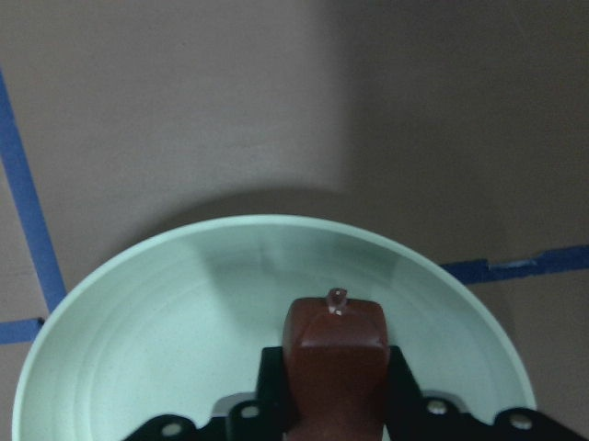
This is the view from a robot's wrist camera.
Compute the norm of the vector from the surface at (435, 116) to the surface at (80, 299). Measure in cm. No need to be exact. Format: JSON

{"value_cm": 14}

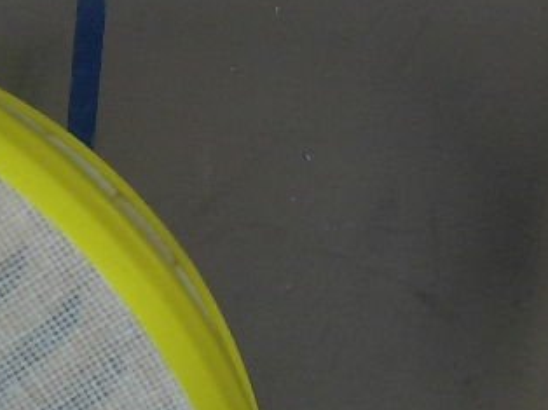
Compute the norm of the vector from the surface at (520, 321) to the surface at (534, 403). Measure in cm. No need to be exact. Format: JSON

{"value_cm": 3}

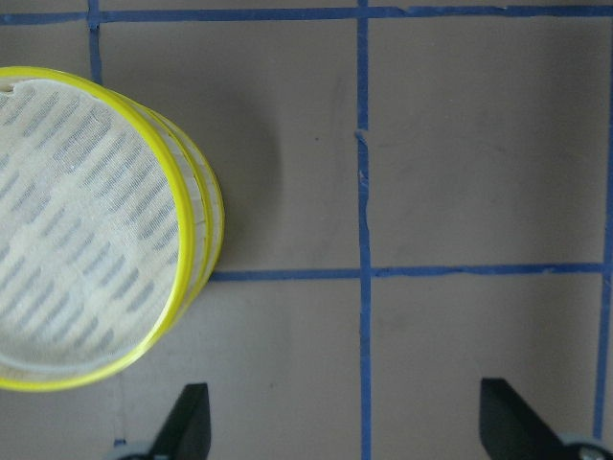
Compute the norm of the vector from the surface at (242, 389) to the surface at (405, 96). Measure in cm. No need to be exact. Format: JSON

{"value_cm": 32}

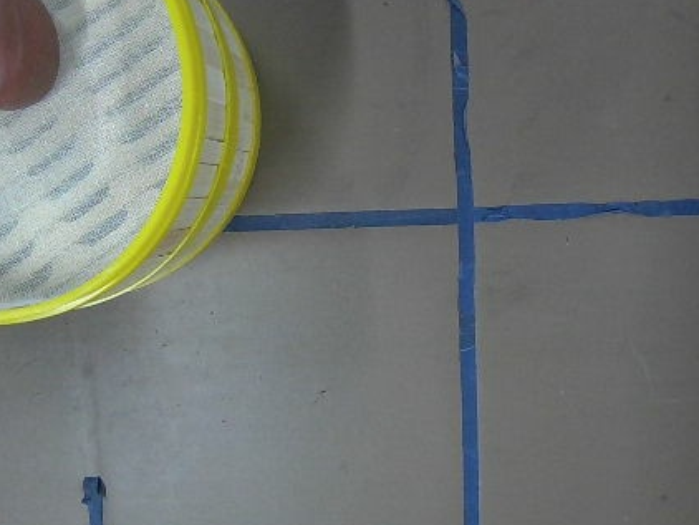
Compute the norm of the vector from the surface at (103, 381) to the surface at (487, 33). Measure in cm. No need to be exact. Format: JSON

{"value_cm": 32}

